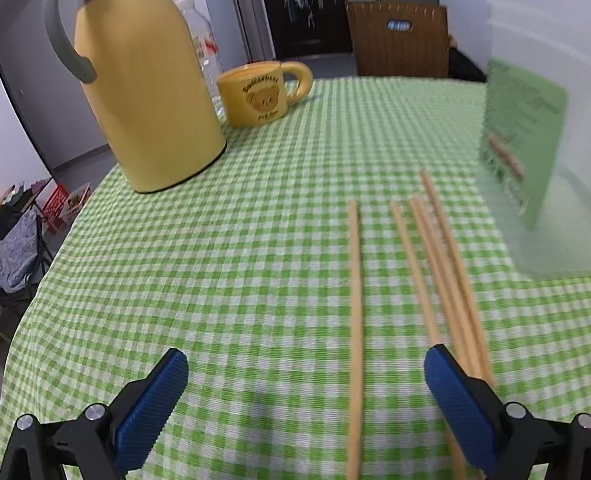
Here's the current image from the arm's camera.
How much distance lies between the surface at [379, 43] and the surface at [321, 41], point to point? 3585 millimetres
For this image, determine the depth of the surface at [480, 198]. 230 millimetres
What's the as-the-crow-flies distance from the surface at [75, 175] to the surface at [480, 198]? 3755 millimetres
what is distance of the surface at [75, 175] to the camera 2675 millimetres
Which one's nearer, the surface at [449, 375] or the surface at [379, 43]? The surface at [449, 375]
